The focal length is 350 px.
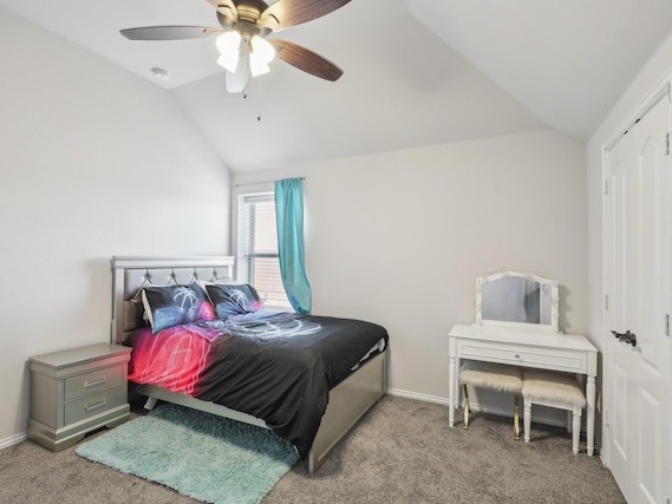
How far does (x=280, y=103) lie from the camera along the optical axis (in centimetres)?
333

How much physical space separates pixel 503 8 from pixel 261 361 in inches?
95.1

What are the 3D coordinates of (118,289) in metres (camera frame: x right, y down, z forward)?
(-1.89, 0.33, 2.98)

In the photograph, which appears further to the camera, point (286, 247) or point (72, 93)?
point (286, 247)

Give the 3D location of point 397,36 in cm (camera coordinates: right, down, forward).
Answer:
(43, -154, 250)

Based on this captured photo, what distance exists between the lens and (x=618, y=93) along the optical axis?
1.95 metres

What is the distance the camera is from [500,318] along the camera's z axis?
9.78 feet

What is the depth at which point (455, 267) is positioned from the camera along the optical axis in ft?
10.5

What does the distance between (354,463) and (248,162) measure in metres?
3.30

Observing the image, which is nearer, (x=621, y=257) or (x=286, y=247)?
(x=621, y=257)

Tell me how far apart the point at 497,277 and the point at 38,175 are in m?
3.65

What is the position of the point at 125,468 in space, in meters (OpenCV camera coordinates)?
(-1.27, 1.31, 2.08)

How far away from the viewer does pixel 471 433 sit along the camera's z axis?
104 inches

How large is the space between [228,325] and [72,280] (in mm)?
1253

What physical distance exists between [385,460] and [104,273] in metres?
2.66

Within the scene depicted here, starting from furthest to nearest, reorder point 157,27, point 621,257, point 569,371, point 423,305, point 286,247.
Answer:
point 286,247
point 423,305
point 569,371
point 621,257
point 157,27

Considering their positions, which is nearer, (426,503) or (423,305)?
(426,503)

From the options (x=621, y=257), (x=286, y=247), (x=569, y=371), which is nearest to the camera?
(x=621, y=257)

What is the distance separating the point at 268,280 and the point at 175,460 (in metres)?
2.35

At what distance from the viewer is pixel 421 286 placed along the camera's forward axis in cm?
332

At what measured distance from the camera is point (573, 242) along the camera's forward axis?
2.81 meters

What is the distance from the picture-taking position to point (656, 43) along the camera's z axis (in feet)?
4.89

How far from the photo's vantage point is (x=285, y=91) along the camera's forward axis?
320 cm
